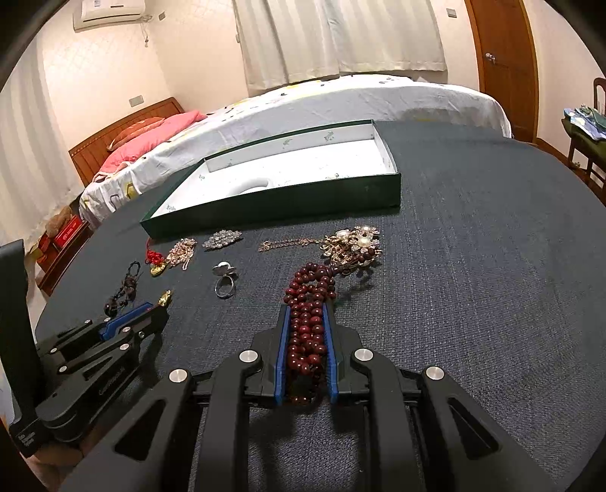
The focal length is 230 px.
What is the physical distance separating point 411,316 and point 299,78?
6.515ft

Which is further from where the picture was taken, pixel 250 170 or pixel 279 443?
pixel 250 170

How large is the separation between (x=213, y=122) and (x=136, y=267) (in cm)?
83.6

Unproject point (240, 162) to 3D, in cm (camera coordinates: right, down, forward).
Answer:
(-12.4, -17.1, 40.1)

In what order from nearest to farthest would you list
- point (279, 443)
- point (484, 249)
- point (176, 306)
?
1. point (279, 443)
2. point (484, 249)
3. point (176, 306)

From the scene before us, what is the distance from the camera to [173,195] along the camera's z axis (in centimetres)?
32.9

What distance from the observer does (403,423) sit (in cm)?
4.5

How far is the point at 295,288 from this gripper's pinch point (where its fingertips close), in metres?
0.019

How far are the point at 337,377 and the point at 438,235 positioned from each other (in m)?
0.147

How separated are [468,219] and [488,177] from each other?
103mm

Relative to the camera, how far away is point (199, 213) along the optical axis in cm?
23.4

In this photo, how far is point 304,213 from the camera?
0.719 ft

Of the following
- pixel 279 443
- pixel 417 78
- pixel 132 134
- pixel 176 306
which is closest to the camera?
pixel 279 443

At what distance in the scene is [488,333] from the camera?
0.326 feet

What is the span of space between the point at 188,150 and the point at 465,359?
83.5 cm

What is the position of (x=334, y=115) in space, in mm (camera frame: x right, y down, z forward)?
(70, -351, 514)

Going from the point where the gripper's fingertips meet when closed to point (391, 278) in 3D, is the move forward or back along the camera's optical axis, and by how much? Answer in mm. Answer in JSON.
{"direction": "forward", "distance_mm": 20}

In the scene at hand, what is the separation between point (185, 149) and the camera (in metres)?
0.649

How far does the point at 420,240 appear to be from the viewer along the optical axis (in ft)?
0.542

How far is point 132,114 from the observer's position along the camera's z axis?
49.71 inches

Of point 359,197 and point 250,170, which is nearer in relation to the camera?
point 359,197

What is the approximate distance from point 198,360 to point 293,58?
2020 mm

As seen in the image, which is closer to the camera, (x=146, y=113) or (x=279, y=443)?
(x=279, y=443)

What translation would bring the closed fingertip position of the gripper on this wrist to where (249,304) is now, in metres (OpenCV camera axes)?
(-0.042, 0.000, 0.034)

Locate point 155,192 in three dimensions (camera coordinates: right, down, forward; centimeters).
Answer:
(-37.4, -15.3, 47.4)

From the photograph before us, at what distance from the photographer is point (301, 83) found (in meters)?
1.482

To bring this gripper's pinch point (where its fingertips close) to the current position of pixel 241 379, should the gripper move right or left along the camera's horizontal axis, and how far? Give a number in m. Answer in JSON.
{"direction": "left", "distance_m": 0.022}
